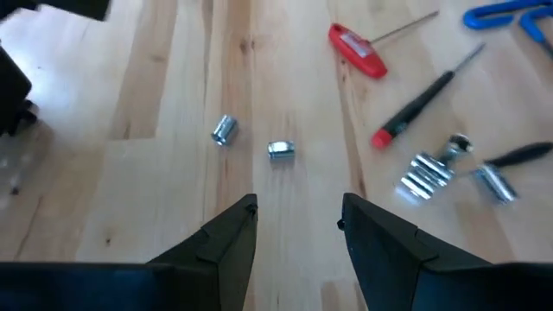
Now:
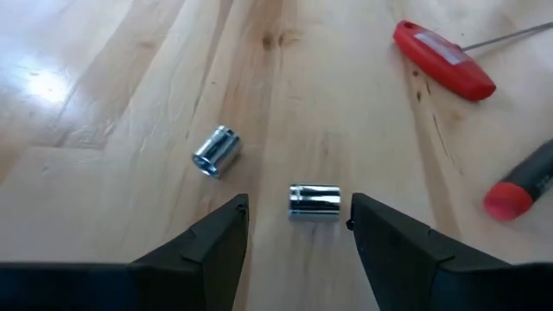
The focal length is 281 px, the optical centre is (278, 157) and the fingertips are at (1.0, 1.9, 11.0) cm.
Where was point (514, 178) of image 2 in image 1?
[385, 126]
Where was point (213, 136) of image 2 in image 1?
[221, 122]
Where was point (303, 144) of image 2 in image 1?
[274, 118]
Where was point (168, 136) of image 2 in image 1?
[191, 122]
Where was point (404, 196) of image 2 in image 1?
[332, 143]
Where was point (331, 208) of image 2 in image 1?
[291, 153]
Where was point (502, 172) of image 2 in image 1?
[384, 122]
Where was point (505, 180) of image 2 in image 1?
[381, 128]
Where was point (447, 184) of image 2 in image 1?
[355, 133]
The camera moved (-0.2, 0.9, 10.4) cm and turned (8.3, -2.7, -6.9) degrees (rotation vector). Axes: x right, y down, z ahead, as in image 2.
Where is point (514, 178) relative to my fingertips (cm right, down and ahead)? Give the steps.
Same point in image 1: (385, 126)
Lens distortion: small
Corrected for the turn = (385, 126) rotated by (-8.3, 2.7, 6.9) degrees = (401, 181)
Shift in x = 401 - 514 = -113 px
Pixels from centre = 401 - 278 = 123 px
Depth = (focal length · move right - pixels from centre · move ahead) / shift = (281 · (-0.2) - 123 · 10.4) / (-113) = (-56.2 - 1279.2) / (-113) = -1335.4 / (-113) = 11.8 cm
Right of the camera ≈ 10.1 cm
Down from the camera ≈ 0.9 cm
Offset = (right, down, depth) - fingertips = (10.1, 0.9, 11.8) - (1.0, 1.9, 11.0) = (9.1, -1.0, 0.8) cm
Between the fingers? no
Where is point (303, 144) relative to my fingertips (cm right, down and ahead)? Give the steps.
Same point in image 1: (274, 118)
Lens distortion: small
Corrected for the turn = (274, 118) rotated by (-8.3, 2.7, 6.9) degrees = (289, 159)
Shift in y = 159 - 144 = 15 px
Pixels from centre = 159 - 157 = 2 px
Depth = (focal length · move down - pixels from centre · move ahead) / shift = (281 · 0.9 - 2 · 10.4) / 15 = (252.9 - 20.8) / 15 = 232.1 / 15 = 15.5 cm
Right of the camera = (x - centre x) · depth / focal length = (303 - 278) · 15.5 / 281 = 1.4 cm
Down from the camera = (y - centre y) · depth / focal length = (144 - 157) · 15.5 / 281 = -0.7 cm
Offset = (right, down, depth) - fingertips = (1.4, -0.7, 15.5) - (1.0, 1.9, 11.0) = (0.4, -2.6, 4.5) cm
Between the fingers? no
